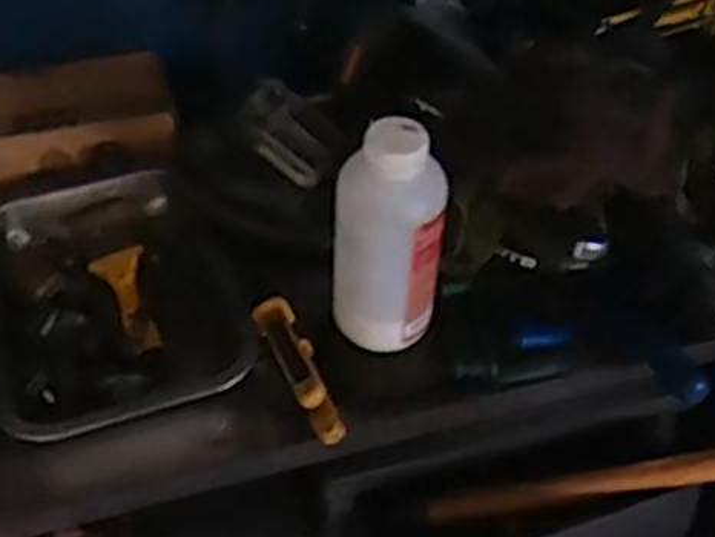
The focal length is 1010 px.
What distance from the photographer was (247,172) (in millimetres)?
874

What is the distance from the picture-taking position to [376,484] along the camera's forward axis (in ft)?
2.69

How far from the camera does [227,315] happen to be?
2.517 feet

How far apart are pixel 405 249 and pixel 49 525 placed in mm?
301

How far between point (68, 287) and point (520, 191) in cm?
36.3

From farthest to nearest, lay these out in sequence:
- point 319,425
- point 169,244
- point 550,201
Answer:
1. point 169,244
2. point 550,201
3. point 319,425

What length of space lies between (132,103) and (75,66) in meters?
0.06

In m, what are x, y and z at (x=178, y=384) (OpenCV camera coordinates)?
(-0.128, 0.083, 0.732)

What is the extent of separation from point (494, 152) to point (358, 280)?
0.16 m

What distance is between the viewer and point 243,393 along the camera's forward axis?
2.493ft

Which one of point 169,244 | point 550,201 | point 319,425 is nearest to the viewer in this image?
point 319,425

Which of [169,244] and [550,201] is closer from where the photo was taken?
[550,201]

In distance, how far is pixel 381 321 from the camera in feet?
2.35

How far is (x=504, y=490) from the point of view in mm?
909

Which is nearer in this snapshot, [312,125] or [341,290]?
[341,290]

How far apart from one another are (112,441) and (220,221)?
0.698ft

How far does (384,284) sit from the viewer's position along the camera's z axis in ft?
2.24

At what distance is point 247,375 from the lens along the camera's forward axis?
0.75 m

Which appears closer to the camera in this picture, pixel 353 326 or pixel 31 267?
pixel 353 326

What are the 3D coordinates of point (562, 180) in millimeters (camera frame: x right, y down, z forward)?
(157, -67, 765)

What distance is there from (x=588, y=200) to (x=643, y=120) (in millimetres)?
95

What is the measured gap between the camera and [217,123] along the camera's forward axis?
904mm

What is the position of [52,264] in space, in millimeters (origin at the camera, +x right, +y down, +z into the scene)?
(-248, -3, 829)
